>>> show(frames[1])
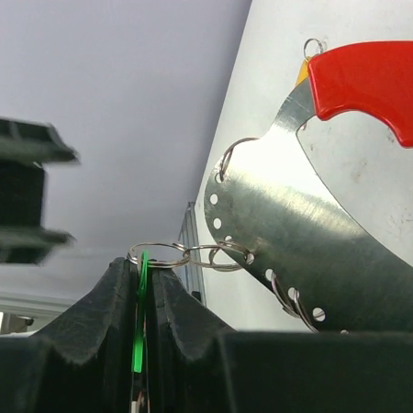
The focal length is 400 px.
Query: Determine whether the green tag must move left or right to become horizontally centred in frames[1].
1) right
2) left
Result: 1
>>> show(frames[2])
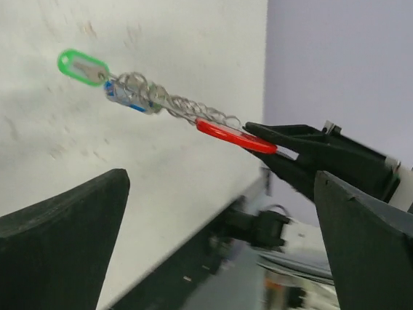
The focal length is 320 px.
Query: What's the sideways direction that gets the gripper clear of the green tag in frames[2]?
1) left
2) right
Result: 2
